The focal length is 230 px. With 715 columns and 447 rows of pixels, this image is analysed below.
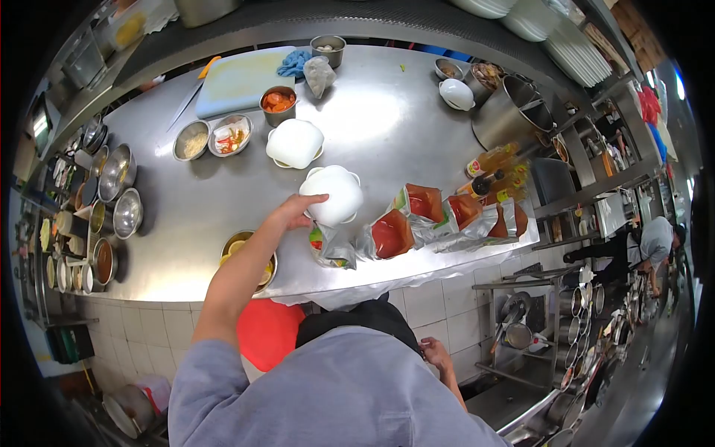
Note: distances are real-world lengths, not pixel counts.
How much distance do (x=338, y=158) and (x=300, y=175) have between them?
0.137 metres

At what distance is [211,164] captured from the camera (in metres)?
0.600

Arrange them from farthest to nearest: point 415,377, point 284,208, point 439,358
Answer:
point 439,358 > point 284,208 > point 415,377

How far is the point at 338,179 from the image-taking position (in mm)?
585

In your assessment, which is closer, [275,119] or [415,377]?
[415,377]

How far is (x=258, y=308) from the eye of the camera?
2.828ft

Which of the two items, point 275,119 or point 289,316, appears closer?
point 275,119

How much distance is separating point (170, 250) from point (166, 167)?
11.66 inches

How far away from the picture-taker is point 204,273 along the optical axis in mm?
525

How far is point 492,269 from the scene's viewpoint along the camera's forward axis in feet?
5.300

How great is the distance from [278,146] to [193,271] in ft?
1.449

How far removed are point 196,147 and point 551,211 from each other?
1.486m

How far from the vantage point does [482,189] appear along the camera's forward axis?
60.3cm

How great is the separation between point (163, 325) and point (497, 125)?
2242mm

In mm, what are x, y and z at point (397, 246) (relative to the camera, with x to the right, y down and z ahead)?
(79, 45, 481)

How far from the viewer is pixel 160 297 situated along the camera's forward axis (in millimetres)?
494

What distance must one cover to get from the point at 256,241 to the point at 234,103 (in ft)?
1.814

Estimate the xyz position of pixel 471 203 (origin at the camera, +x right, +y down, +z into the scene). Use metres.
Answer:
(0.254, -0.049, 0.478)

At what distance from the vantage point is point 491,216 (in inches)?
19.24

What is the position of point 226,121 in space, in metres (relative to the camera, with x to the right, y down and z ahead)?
(-0.407, -0.316, 0.558)

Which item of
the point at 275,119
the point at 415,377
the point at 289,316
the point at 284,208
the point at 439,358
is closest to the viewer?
the point at 415,377

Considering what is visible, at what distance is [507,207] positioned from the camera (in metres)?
0.516

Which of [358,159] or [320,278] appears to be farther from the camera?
[358,159]
